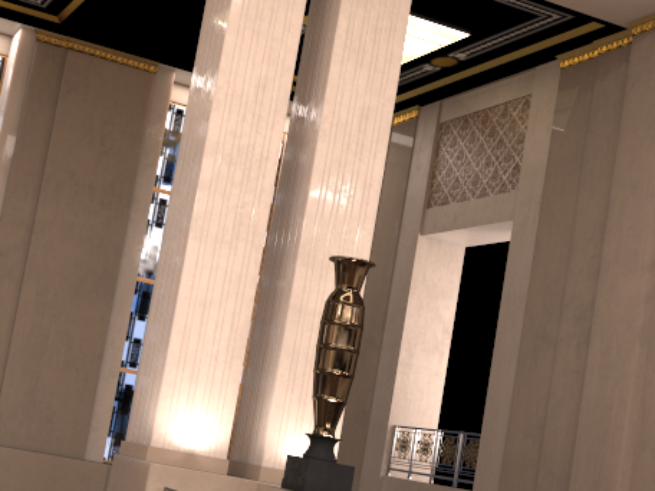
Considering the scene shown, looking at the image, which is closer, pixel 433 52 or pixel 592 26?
pixel 592 26

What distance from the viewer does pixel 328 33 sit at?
11678mm

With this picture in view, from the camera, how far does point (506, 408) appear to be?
14.7m

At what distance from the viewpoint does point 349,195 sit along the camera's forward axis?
37.5ft

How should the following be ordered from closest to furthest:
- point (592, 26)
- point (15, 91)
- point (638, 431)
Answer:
point (638, 431)
point (592, 26)
point (15, 91)

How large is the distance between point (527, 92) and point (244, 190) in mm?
5947

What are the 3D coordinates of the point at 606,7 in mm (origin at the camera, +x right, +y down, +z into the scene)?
(2860, -2453, 13637)

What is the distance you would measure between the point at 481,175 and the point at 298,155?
17.1 ft

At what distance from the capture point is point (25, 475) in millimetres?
16175

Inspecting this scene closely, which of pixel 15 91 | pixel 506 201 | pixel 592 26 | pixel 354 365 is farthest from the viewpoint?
pixel 15 91

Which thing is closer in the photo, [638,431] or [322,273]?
[322,273]

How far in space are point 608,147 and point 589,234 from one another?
962mm

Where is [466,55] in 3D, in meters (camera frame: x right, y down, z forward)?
(1.70, -2.36, 16.16)

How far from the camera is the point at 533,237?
15.0 m

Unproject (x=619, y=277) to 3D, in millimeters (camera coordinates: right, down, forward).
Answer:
(2916, 334, 13185)

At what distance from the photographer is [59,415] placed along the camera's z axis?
16789mm

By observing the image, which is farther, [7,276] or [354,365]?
[7,276]

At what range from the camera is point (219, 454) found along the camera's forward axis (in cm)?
1067

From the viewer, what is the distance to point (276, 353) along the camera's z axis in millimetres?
11098

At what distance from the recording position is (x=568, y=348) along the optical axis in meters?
13.9

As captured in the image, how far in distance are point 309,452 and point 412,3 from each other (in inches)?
266

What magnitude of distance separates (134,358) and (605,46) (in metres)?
7.79

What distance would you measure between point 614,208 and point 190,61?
21.8 feet
